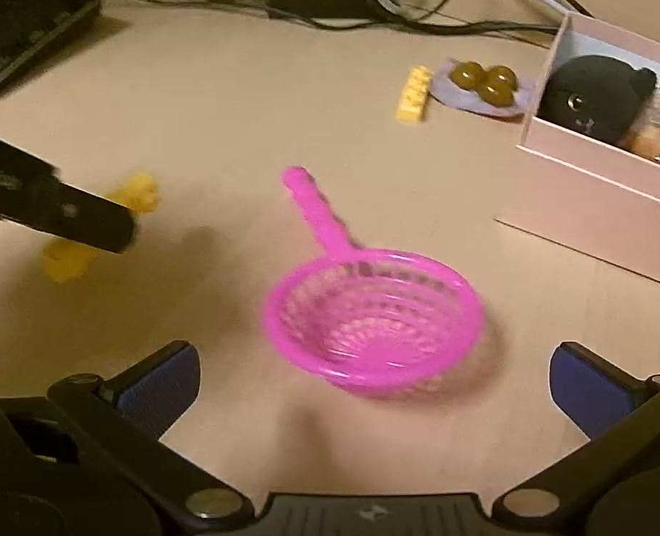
What is the distance between the camera and the spot at pixel (606, 485)? Answer in a sentence.
Measured from the camera, the spot at pixel (606, 485) is 6.1 cm away.
Say the depth of the spot at pixel (63, 24). Answer in a sentence.
The spot at pixel (63, 24) has a depth from the camera of 37.4 cm.
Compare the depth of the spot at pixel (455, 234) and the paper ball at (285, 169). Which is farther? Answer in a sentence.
I don't see a paper ball.
